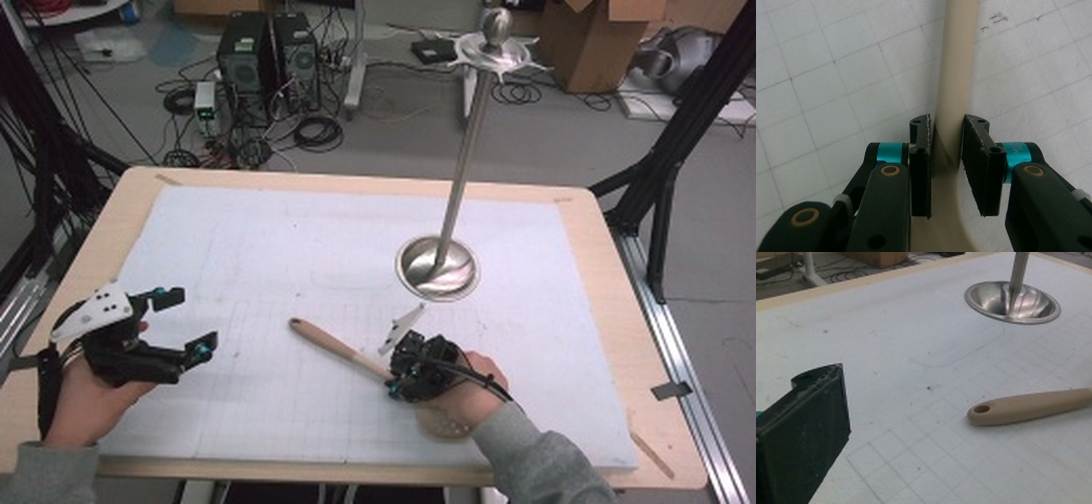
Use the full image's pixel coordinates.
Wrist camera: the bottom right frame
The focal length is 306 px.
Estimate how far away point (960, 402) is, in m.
0.28
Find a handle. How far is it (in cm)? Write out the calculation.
Pixel: (1033, 404)
Opposite edges: (1050, 391), (1053, 414)
Size in pixels = √((1053 - 1050)² + (414 - 391)²) = 23 px
True size ≈ 2.0 cm
Depth = focal length · true size / size in pixels = 306 · 2.0 / 23 = 26.6 cm
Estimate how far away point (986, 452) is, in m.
0.23
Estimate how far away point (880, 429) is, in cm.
24.1
